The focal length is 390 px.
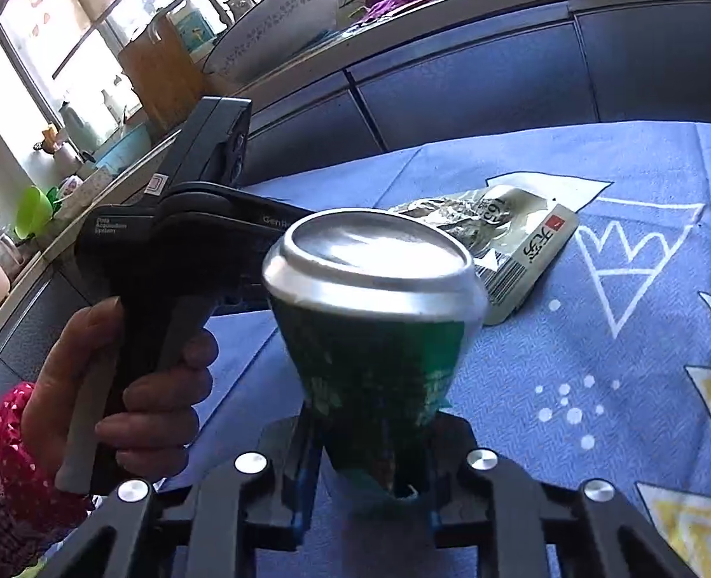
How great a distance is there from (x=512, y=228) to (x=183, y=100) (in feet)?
4.143

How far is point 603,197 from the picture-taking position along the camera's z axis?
186mm

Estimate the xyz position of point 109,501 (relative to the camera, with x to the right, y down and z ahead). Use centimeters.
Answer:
(-5.3, 4.5, 6.2)

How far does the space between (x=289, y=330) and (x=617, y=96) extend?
0.695 meters

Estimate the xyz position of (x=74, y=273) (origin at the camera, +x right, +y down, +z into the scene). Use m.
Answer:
(-0.939, -0.054, 1.058)

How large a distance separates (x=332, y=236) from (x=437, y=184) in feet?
0.783

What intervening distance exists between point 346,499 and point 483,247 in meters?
0.147

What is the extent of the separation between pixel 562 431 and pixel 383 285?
11.2cm

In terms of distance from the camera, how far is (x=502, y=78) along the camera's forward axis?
0.524 m

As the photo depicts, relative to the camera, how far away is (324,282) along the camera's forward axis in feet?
0.243

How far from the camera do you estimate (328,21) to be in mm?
658

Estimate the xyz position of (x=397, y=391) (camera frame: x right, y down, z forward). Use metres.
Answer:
(0.009, 0.022, 0.080)

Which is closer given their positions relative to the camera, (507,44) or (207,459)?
(207,459)

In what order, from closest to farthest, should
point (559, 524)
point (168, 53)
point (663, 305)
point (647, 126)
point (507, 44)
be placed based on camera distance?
point (559, 524) < point (663, 305) < point (647, 126) < point (507, 44) < point (168, 53)

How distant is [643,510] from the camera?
0.297 feet

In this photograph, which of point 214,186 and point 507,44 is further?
point 507,44

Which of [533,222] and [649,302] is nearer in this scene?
[649,302]

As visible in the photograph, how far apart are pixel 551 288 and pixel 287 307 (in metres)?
0.148

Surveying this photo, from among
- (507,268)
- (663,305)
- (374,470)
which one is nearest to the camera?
(374,470)

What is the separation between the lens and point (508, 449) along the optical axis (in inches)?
5.49

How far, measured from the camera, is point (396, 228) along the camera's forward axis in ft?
0.305

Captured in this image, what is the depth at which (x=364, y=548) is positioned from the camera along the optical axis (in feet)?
0.453

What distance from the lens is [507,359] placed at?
0.552 ft
